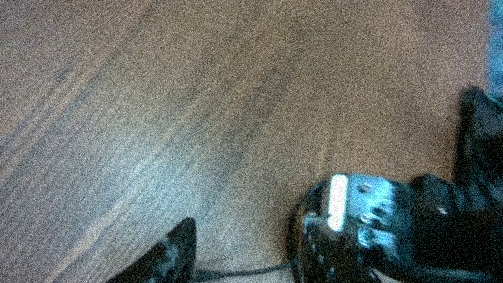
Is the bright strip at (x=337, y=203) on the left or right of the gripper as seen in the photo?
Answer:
Right
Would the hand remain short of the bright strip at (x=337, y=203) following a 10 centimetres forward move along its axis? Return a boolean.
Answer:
False
